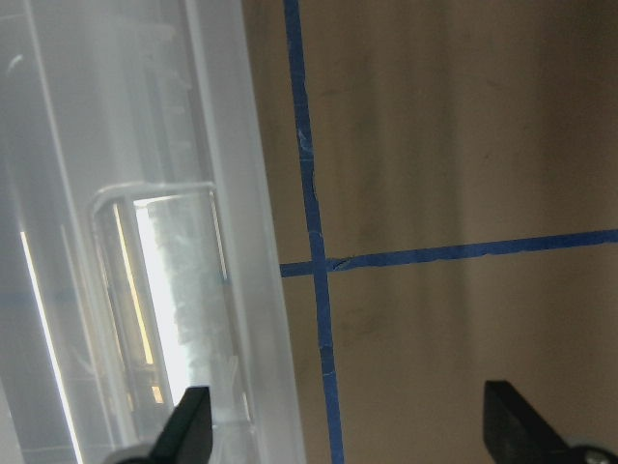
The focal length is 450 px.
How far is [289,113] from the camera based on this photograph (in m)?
0.304

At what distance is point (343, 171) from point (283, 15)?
10.8cm

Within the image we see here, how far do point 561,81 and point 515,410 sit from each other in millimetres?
259

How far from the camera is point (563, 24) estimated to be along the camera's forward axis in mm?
295

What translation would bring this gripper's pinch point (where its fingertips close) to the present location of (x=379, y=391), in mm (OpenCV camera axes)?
(41, 66, 186)

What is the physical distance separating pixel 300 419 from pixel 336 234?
14.9cm

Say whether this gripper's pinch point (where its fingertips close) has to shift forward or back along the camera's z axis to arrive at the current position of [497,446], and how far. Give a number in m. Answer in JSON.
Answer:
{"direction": "back", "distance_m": 0.026}

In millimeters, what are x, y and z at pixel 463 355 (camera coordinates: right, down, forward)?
(116, 94, 341)

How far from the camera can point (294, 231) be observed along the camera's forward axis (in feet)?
1.051

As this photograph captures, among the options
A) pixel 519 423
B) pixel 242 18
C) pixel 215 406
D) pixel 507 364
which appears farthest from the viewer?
pixel 507 364

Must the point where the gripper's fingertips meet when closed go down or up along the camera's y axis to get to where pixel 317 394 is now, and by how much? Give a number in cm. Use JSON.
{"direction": "down", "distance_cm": 6.8}

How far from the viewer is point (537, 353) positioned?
342 millimetres

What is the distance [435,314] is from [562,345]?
0.336 ft

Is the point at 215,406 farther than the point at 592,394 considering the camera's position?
No

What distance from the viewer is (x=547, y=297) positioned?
333 millimetres

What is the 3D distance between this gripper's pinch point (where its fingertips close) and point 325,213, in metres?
0.173

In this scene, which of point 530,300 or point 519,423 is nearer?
point 519,423

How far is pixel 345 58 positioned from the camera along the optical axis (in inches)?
11.71

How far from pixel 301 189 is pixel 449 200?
10.5 centimetres

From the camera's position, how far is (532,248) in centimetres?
32.6

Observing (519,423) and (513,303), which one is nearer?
(519,423)

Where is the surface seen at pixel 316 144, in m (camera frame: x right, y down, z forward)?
(0.004, -0.060, 0.308)

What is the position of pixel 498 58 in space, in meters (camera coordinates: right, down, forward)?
(0.125, -0.116, 0.299)

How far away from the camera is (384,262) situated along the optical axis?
326 millimetres

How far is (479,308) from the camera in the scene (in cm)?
33.4

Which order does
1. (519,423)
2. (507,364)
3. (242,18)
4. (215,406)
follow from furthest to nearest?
1. (507,364)
2. (215,406)
3. (242,18)
4. (519,423)

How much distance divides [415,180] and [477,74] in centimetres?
8.0
